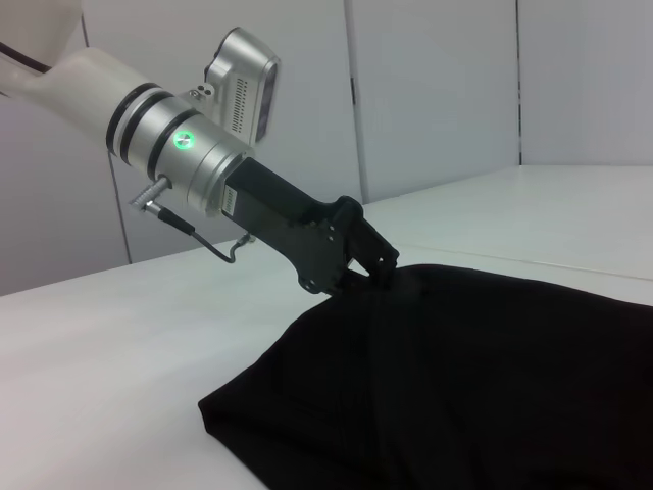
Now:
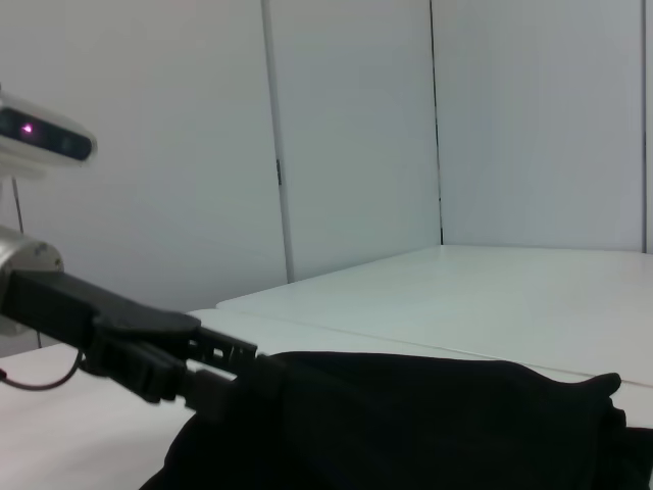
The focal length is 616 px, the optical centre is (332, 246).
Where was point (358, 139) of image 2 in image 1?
[435, 54]
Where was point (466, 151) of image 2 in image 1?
[550, 65]
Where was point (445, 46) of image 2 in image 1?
out of view
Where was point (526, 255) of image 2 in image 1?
[612, 174]
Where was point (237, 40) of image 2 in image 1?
out of view
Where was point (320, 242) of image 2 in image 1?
[395, 163]
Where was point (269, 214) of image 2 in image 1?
[344, 135]
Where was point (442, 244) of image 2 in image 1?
[521, 164]
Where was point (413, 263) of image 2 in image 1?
[490, 184]
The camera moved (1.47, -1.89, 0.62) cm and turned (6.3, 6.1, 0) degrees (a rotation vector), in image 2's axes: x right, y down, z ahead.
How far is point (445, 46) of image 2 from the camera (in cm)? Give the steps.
Match in image 1: out of view, so can't triangulate
Estimated depth ≈ 122.6 cm
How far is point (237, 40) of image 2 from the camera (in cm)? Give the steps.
Match in image 1: out of view, so can't triangulate
Estimated depth ≈ 99.3 cm
